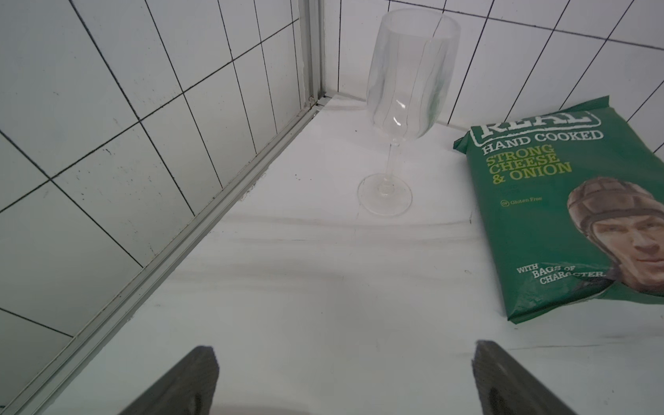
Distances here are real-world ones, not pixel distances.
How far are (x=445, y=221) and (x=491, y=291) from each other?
8.2 centimetres

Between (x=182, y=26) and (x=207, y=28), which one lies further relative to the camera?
(x=207, y=28)

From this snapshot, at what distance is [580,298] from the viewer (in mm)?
232

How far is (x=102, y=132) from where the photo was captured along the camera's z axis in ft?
0.836

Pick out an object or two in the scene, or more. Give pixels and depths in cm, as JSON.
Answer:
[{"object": "dark green crisp bag", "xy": [582, 220], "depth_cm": 24.7}, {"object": "worktop", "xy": [332, 294], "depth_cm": 25.3}]

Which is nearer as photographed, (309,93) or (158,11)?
(158,11)

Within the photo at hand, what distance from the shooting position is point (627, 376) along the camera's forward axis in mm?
219

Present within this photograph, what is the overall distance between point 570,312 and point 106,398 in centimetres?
39.0

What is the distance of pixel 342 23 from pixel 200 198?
1.101 ft

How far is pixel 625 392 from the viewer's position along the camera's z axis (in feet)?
0.696

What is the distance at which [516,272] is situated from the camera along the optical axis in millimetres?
241

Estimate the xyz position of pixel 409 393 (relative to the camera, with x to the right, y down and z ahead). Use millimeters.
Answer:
(59, 133, 207)

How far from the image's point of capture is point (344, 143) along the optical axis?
39.2 centimetres

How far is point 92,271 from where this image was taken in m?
0.273

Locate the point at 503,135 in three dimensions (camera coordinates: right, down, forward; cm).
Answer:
(21.4, -8.5, 33.2)

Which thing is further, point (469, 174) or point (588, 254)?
point (469, 174)

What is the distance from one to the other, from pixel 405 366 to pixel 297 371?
0.285ft

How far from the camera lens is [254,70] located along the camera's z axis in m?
0.390
